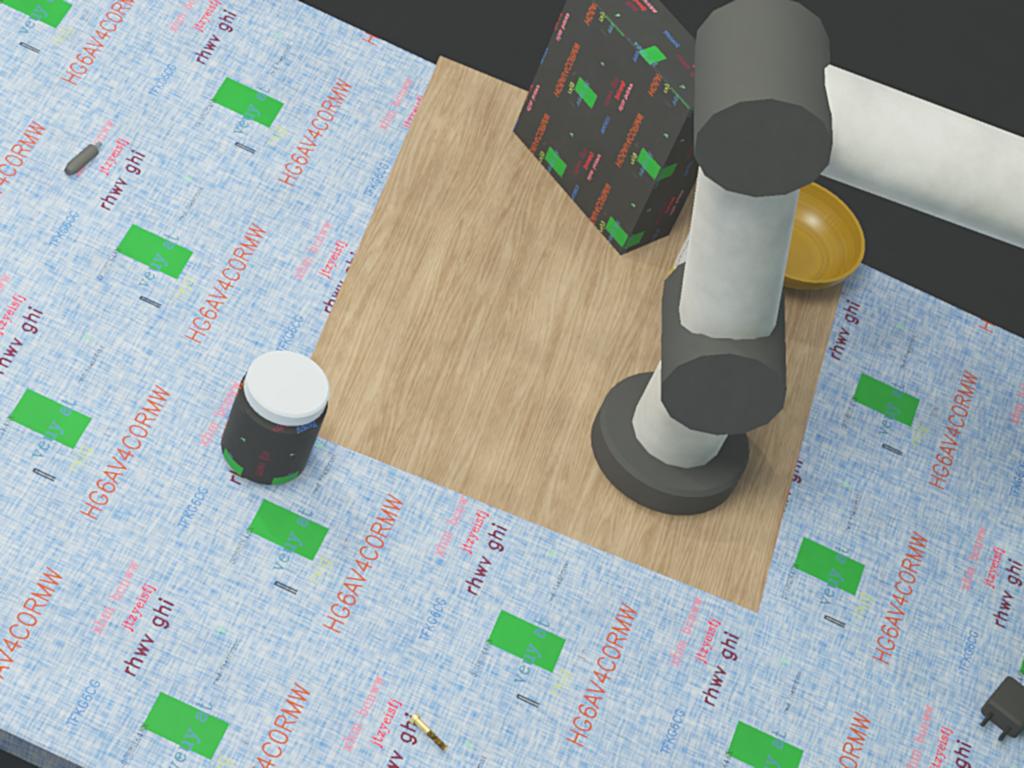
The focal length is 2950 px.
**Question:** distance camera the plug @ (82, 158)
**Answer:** I'd say 259 cm.

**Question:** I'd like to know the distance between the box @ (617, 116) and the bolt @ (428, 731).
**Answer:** 63 cm or so.

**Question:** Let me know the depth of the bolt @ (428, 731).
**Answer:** I'd say 233 cm.

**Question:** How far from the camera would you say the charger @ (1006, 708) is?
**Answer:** That's 249 cm.

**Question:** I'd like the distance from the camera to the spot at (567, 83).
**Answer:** Around 270 cm.

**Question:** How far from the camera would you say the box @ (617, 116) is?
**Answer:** Its depth is about 266 cm.

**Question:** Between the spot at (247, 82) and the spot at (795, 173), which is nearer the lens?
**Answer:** Pretty sure it's the spot at (795, 173).

